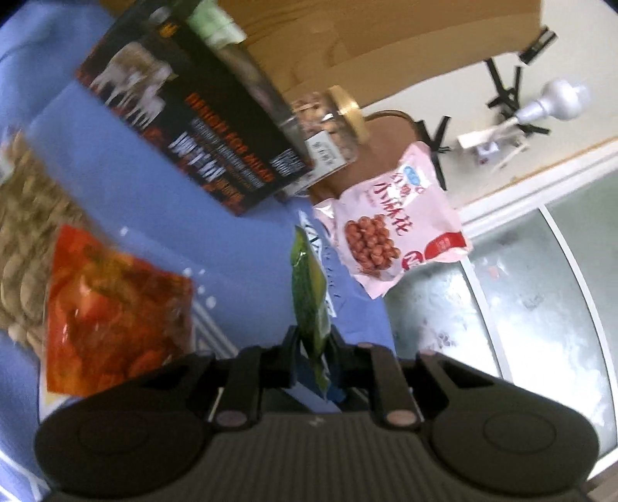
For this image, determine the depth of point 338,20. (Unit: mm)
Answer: 256mm
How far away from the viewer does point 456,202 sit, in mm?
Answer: 656mm
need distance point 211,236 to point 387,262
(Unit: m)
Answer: 0.361m
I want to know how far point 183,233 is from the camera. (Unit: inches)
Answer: 7.0in
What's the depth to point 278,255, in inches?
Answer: 11.9in
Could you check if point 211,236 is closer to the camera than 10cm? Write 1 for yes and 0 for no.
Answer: 0
